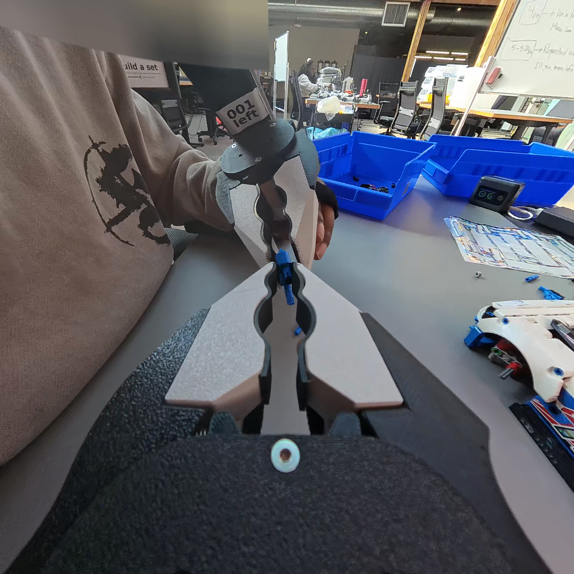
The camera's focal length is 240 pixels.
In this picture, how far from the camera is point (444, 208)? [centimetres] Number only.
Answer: 52.5
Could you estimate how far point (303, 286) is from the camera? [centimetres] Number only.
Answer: 11.2
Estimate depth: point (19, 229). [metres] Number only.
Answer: 0.161
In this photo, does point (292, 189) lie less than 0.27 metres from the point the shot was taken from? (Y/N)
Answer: Y
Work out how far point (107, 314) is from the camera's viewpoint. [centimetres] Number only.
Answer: 21.0
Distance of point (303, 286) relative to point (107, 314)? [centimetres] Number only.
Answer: 19.3
